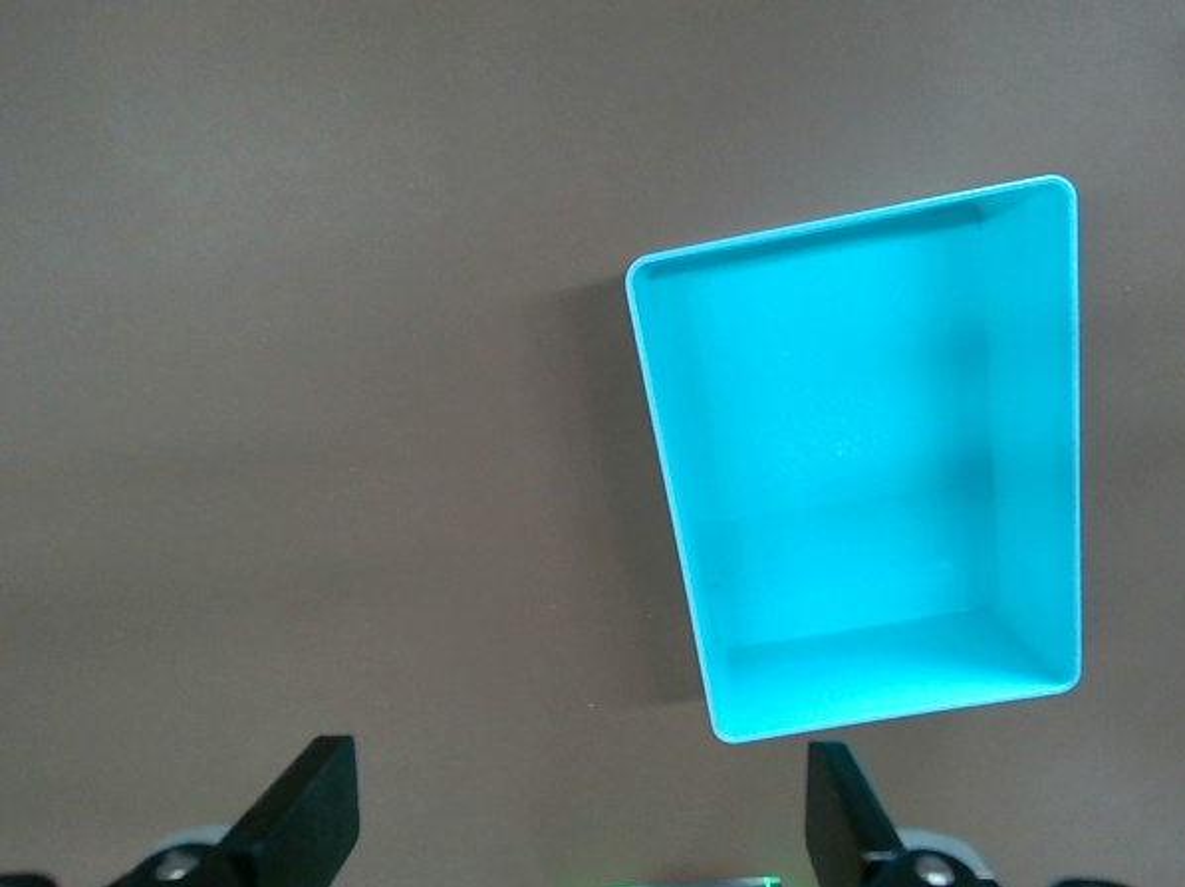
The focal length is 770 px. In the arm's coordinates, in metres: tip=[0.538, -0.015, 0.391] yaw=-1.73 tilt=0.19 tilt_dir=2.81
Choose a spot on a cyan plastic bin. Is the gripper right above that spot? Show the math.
Cyan plastic bin: pixel (862, 376)
Where the gripper would land: (637, 395)
Offset right in the picture ≈ 0.156 m
Offset up in the picture ≈ 0.014 m
Picture right, in the arm's axes = (cos(yaw), sin(yaw)) = (cos(-1.73), sin(-1.73)) = (-0.159, -0.987)
Picture up, in the arm's axes = (-sin(yaw), cos(yaw)) = (0.987, -0.159)
Move = offset right × picture right + offset up × picture up = 0.156 × (-0.159, -0.987) + 0.014 × (0.987, -0.159) = (-0.011, -0.156) m
New position = tip + move = (0.538, -0.015) + (-0.011, -0.156) = (0.527, -0.171) m
Length of the move = √((-0.011)² + (-0.156)²) = 0.156 m
Lined up (within 0.02 m)? 0.156 ≥ 0.02, so no
